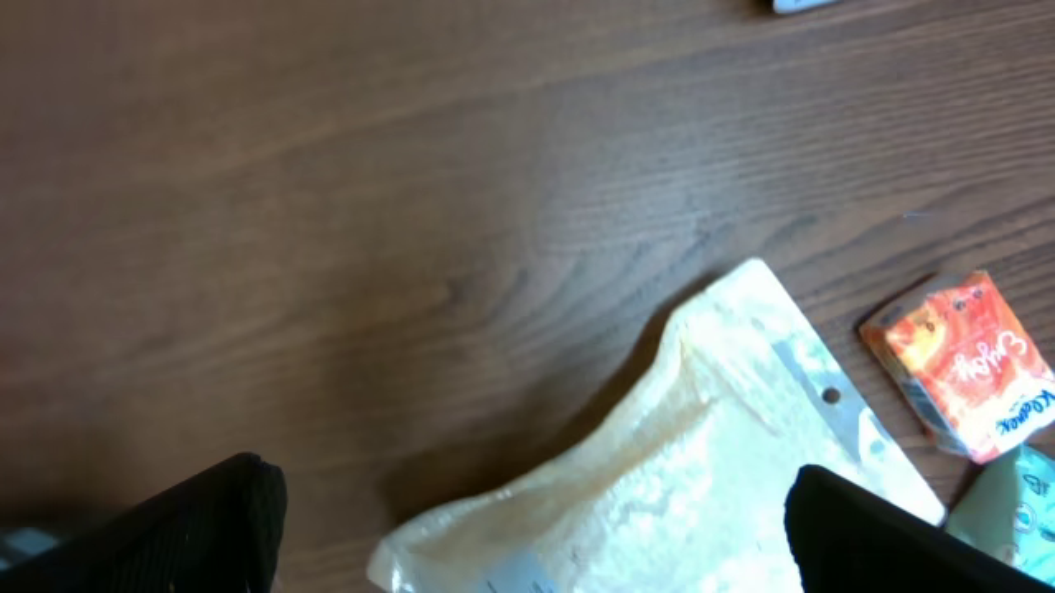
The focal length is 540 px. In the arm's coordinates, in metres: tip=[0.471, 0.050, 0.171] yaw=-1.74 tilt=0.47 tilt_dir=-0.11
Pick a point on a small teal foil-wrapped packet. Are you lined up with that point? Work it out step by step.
Small teal foil-wrapped packet: pixel (1001, 519)
Where the gripper would land: (537, 369)
Gap right in the image ≈ 0.210 m
Gap up in the image ≈ -0.063 m
Image right, in the arm's axes = (cos(yaw), sin(yaw)) = (cos(-1.74), sin(-1.74)) = (-0.168, -0.986)
Image up, in the arm's axes = (-sin(yaw), cos(yaw)) = (0.986, -0.168)
Move = gap right × image right + gap up × image up = 0.210 × (-0.168, -0.986) + (-0.063) × (0.986, -0.168) = (-0.097, -0.196) m
Target = tip + move = (0.471, 0.050) + (-0.097, -0.196) = (0.374, -0.146) m
Length of the move = √((-0.097)² + (-0.196)²) = 0.219 m
Lined up (within 0.02 m)? 0.219 ≥ 0.02, so no
